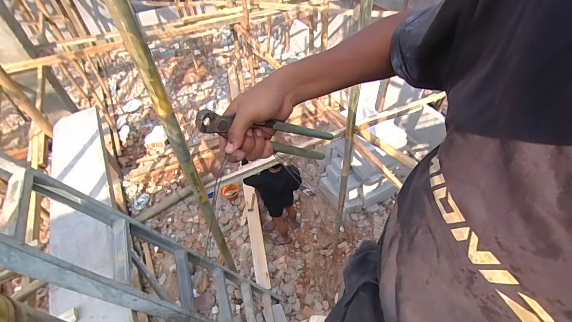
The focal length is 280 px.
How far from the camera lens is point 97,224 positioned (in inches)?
57.51

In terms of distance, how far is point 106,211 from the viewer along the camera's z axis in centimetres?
133.1

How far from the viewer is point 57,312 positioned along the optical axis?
46.58 inches

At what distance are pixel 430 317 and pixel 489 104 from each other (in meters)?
0.193

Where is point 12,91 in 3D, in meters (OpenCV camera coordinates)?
(-1.764, -0.446, 1.834)

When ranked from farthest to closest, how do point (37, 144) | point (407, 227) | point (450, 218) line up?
point (37, 144)
point (407, 227)
point (450, 218)

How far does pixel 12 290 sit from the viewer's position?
4.294ft

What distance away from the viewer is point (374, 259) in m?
0.453

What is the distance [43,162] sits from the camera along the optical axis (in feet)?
6.525

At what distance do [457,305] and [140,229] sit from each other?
154.5 cm

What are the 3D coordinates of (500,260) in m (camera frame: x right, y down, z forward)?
(0.142, 0.066, 0.188)

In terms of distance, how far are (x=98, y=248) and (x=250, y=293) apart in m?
1.242

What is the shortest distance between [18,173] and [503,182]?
139.4cm

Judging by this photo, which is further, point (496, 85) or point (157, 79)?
point (157, 79)

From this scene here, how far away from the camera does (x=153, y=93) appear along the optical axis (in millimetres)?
1147

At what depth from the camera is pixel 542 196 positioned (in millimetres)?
164

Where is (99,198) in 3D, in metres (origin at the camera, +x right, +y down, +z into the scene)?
(-1.009, 0.201, 1.542)

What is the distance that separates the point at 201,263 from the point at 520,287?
1.878 metres

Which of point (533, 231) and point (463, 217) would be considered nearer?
point (533, 231)

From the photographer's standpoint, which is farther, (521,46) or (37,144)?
(37,144)

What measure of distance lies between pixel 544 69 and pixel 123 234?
4.924 ft

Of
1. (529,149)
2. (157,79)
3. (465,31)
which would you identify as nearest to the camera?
(529,149)

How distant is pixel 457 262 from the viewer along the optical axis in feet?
0.723
